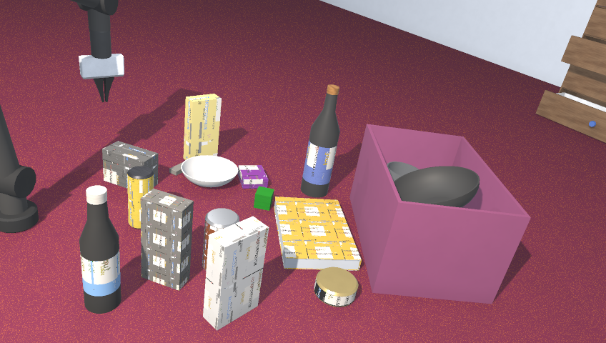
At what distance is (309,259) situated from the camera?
3.256 feet

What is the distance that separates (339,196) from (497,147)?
850mm

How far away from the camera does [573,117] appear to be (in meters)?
2.144

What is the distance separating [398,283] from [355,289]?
100 millimetres

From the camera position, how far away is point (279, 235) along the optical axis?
1083 millimetres

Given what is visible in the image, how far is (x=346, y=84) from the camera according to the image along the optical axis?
2254 millimetres

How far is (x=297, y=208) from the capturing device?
1155 millimetres

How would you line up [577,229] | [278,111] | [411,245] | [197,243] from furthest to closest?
[278,111] → [577,229] → [197,243] → [411,245]

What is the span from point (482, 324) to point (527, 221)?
0.222m

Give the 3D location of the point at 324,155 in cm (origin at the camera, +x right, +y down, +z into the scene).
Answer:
(5.4, -4.1, 121.3)

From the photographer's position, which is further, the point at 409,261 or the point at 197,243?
the point at 197,243

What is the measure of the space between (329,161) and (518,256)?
1.731 ft

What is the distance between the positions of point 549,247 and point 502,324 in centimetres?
39.1

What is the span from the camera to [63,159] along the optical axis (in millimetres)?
1246

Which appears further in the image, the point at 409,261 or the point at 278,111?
the point at 278,111

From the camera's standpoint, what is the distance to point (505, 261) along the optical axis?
94.0 cm

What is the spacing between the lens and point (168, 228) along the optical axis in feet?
2.728

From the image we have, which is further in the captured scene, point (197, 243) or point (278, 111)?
point (278, 111)

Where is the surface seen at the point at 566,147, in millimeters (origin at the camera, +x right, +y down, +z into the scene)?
(1086, -99, 1939)

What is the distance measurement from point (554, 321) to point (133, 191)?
0.916 m

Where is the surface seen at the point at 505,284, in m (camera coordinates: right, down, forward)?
(0.457, 0.255, 1.060)

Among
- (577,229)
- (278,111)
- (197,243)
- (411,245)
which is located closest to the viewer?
(411,245)

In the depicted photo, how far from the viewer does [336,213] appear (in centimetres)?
116.2
